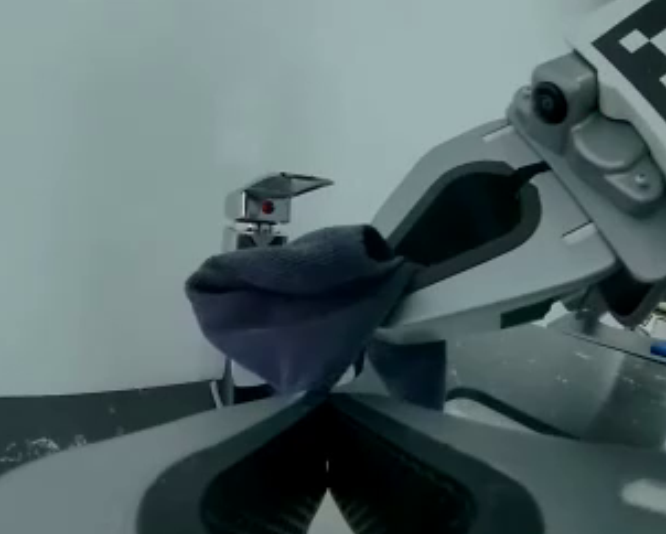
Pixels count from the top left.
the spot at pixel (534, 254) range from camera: 109 millimeters
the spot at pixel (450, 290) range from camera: 120 millimeters
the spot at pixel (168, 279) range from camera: 269 millimeters
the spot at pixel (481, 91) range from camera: 500 millimeters
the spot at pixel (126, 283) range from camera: 248 millimeters
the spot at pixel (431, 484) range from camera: 68 millimeters
